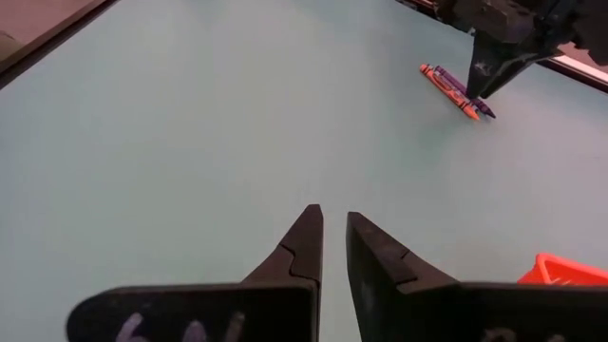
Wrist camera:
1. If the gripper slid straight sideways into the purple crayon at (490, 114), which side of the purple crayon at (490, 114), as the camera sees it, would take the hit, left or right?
left
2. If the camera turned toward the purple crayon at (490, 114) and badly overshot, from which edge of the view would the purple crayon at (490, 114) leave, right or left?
left
